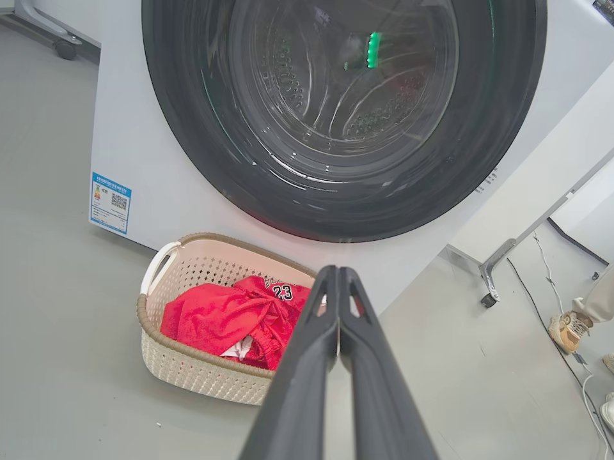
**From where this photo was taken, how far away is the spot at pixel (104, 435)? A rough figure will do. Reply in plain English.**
The spot at pixel (104, 435) sits about 387 mm away.

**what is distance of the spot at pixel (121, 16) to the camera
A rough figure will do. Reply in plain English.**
Close to 410 mm.

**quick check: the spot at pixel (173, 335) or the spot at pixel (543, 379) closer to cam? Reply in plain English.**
It's the spot at pixel (173, 335).

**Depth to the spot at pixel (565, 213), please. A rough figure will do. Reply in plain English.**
2721 mm, roughly.

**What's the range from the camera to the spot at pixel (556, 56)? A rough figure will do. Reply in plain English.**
I'd say 347 mm.

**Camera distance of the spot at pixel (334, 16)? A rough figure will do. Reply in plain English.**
About 411 mm.

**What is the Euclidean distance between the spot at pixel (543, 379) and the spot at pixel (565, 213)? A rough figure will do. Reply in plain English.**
approx 2623 mm

